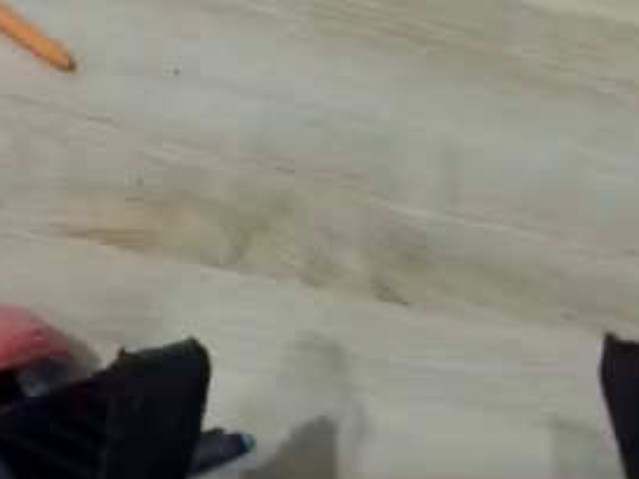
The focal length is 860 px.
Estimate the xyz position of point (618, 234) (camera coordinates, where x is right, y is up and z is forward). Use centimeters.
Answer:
(15.1, 0.2, 42.4)

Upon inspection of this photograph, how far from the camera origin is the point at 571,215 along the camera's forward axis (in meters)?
0.43

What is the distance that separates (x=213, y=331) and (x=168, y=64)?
0.14m

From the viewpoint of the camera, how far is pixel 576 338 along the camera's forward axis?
40.6cm

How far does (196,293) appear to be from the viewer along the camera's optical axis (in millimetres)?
411

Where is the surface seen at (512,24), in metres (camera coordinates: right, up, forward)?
(0.104, 0.114, 0.462)

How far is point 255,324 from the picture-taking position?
0.41 metres

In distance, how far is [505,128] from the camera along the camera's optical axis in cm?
44.2

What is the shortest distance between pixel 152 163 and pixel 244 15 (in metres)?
0.09

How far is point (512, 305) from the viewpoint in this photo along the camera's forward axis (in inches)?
16.17

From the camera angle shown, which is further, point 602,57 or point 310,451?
point 602,57

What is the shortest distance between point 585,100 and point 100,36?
250mm

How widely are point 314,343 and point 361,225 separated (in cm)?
6.3

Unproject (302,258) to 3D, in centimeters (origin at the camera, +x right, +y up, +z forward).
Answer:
(-0.7, -0.9, 41.7)

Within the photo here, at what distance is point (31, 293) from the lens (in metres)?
0.41

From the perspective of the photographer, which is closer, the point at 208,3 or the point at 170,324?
the point at 170,324

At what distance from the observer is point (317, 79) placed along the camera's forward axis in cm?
44.8

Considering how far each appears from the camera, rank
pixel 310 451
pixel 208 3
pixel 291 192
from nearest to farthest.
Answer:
pixel 310 451 < pixel 291 192 < pixel 208 3

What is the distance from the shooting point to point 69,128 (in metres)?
0.44

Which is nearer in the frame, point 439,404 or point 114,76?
point 439,404

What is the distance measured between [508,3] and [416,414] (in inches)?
8.94

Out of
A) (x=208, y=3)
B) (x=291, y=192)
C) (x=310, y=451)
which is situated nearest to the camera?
(x=310, y=451)

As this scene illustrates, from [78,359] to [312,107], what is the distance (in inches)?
6.56
